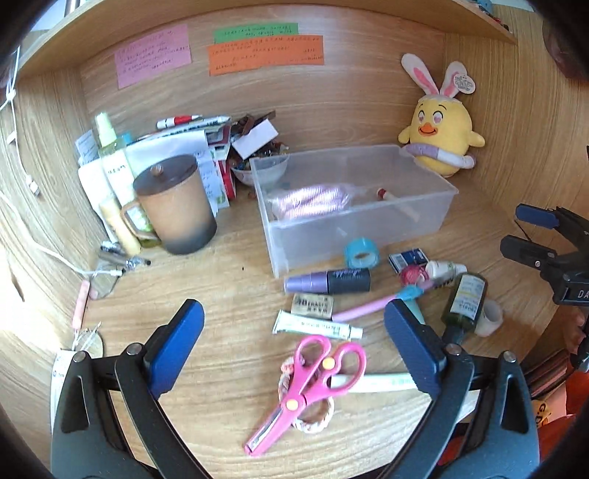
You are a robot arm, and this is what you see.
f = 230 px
Which way should the camera pan to bring the brown lidded mug to the middle of the frame: left or right? Format: JSON

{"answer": "left"}

Would the left-right distance between the white tube at (316, 327) and the brown lidded mug start shrinking if the white tube at (316, 327) rolled toward the right of the picture? Format: JSON

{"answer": "no"}

If the eraser and the yellow chick plush swapped places, on which side of the eraser would the yellow chick plush then be in the image, right or left? Format: JSON

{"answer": "left"}

Which way should the gripper drift, right or left, to steer clear of the yellow chick plush? Format: JSON

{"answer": "left"}

